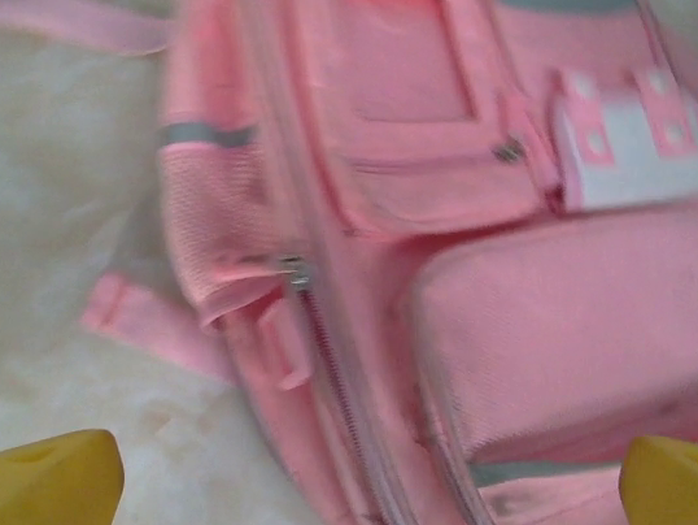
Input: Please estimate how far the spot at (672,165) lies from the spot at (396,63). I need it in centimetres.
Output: ~17.4 cm
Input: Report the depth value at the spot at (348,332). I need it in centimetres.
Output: I'd say 20.3 cm.
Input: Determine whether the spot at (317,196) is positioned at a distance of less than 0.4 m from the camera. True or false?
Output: True.
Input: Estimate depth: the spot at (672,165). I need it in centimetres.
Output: It's 29.0 cm away.
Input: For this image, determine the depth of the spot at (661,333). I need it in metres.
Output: Estimated at 0.244 m.
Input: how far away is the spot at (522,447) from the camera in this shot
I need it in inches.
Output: Its depth is about 7.9 in.
